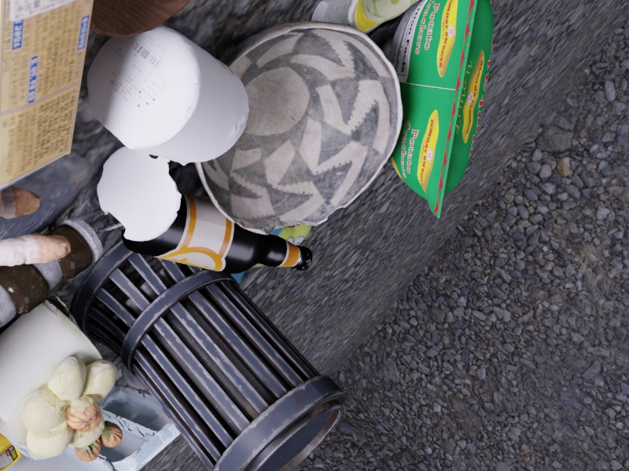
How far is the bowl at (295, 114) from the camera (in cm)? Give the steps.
Edges: (299, 22), (299, 225)
Physical size ≈ 16.7 cm
Size in pixels = 225 − 22 = 203 px
Focal length ≈ 720 px
Distance = focal length × physical size / size in pixels = 720 × 16.7 / 203 = 59.2 cm
